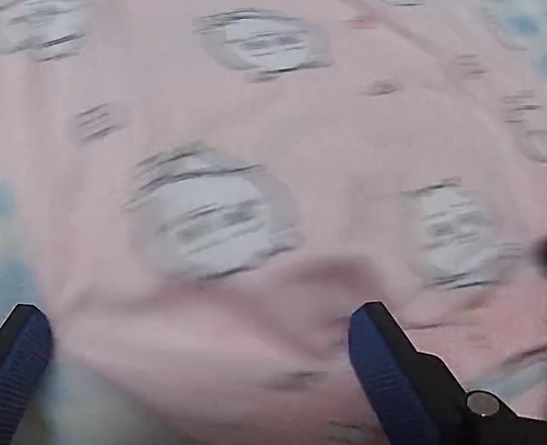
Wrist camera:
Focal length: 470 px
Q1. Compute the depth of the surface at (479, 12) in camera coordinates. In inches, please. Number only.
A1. 8.4

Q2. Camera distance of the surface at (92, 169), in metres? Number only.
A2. 0.120

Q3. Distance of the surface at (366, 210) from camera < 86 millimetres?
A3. No.

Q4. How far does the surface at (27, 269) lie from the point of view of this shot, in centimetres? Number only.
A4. 10.6

